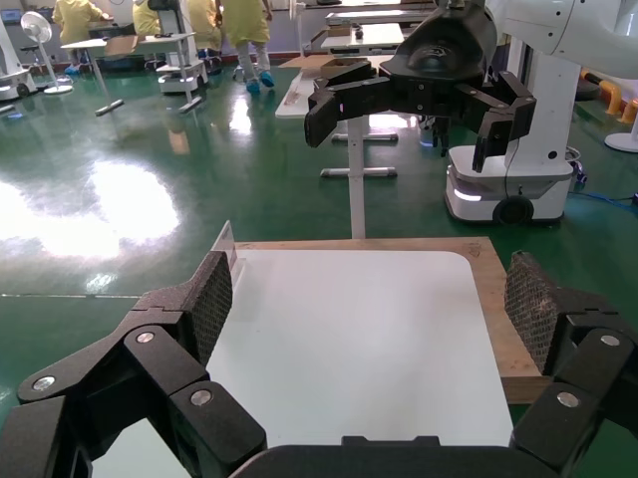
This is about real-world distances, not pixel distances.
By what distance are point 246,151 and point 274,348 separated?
2.545 meters

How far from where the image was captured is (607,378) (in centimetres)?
8.8

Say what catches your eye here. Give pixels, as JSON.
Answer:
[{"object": "wooden board", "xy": [495, 300]}]

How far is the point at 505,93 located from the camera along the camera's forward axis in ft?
0.892

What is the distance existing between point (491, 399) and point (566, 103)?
149.8 centimetres

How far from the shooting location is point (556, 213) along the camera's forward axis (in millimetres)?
1913

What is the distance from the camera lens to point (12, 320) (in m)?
1.743

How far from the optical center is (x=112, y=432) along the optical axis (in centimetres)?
10.5

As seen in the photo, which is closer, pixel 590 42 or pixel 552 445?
pixel 552 445

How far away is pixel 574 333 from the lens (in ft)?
0.363

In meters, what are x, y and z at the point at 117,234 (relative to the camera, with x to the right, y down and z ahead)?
(-1.015, -0.022, 2.240)

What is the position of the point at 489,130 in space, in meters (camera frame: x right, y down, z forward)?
(0.094, -0.059, 0.234)

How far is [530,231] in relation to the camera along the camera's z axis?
188.3 cm

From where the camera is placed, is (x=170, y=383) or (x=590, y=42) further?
(x=590, y=42)

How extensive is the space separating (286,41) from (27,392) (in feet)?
17.291

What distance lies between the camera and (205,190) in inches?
102.67

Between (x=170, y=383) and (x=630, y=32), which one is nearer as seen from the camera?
(x=170, y=383)

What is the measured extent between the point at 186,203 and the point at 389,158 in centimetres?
123.9
